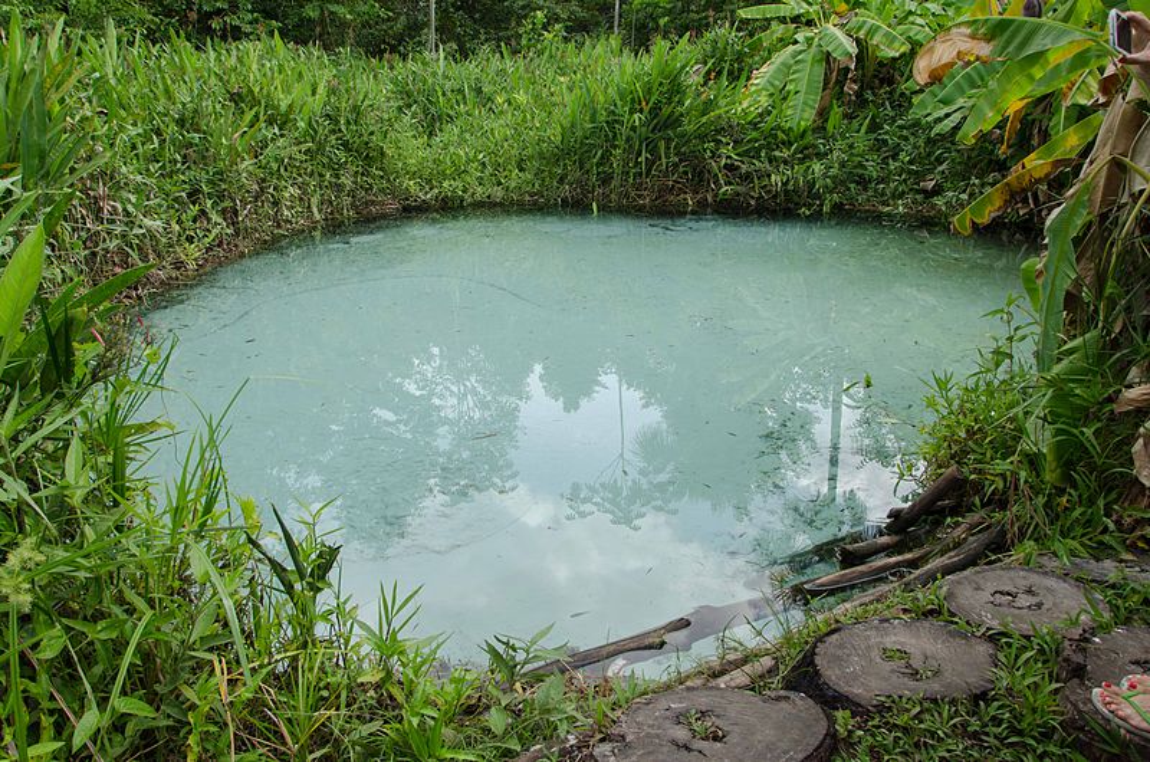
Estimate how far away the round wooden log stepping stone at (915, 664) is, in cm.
139.6
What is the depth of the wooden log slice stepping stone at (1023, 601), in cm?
156.9
